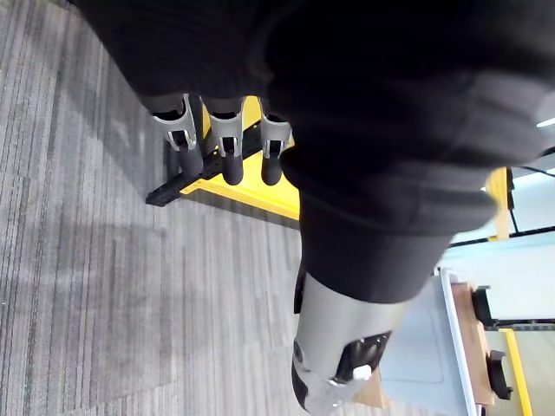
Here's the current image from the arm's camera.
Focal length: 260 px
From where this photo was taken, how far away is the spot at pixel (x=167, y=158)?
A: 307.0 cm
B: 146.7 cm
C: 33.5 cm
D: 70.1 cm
D
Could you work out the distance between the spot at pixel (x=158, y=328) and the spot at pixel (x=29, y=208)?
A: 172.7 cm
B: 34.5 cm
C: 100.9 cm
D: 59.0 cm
B
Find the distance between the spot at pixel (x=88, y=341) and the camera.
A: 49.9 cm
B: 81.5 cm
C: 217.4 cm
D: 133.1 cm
A
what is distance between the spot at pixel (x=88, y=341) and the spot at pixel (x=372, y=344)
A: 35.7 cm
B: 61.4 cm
B
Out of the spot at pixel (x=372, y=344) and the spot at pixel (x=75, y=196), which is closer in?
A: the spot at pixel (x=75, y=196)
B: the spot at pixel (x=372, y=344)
B
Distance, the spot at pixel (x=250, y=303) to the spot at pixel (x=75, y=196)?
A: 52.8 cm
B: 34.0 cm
A
